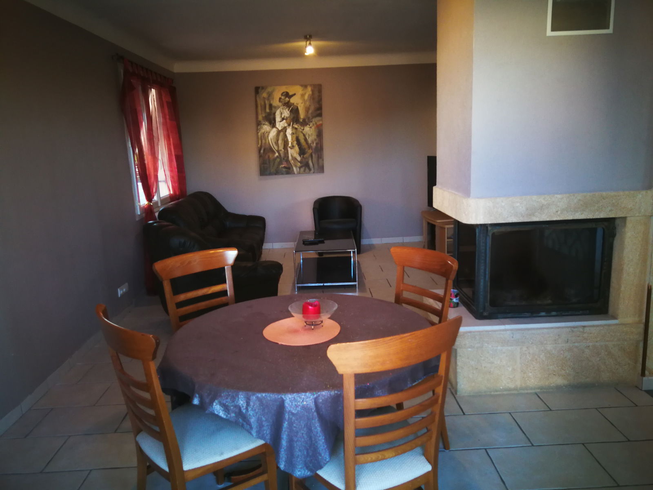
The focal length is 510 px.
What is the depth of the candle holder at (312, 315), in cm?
206.5
